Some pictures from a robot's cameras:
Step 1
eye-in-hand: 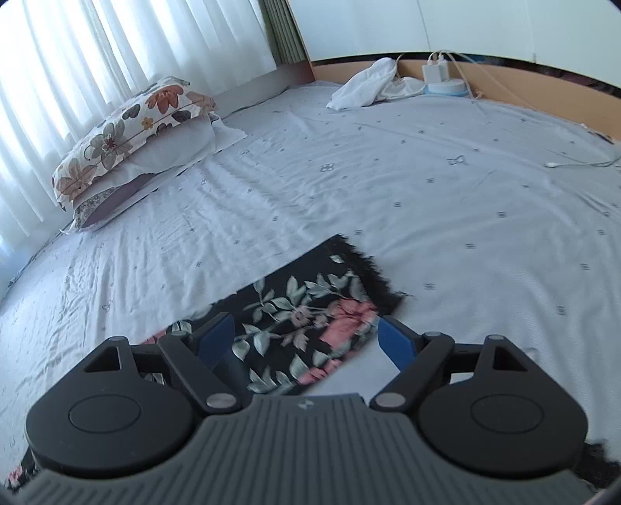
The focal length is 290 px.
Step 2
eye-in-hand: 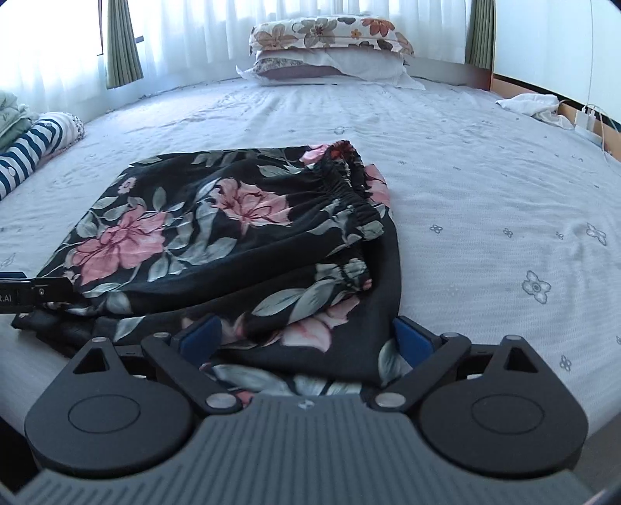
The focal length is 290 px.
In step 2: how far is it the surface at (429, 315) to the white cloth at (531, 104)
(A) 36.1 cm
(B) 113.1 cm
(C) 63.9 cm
B

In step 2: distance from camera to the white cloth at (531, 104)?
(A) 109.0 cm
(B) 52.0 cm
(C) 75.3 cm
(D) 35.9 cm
C

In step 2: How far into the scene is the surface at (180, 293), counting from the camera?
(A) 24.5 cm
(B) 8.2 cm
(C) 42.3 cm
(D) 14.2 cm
D

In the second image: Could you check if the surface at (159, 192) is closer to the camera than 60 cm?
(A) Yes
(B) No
A

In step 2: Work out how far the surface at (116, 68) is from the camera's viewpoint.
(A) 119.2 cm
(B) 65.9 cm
A

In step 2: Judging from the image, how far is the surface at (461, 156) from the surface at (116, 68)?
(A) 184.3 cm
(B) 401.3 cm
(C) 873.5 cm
A

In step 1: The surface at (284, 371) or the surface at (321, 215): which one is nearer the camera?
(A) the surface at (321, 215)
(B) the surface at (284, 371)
B

